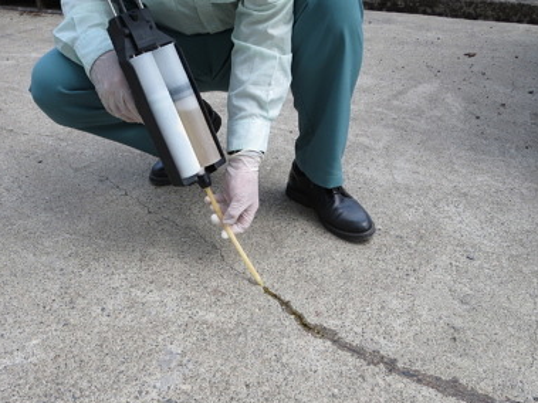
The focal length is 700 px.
> What's the actual width across the yellow applicator nozzle? A rough figure will do. Spell it out.
one centimetre
> The yellow applicator nozzle, length end to end? A rough figure will do. Spell it out.
twenty centimetres
> Camera-to-white work glove near <240, 190> range? A rough figure will do. Spell it out.
one hundred twenty centimetres
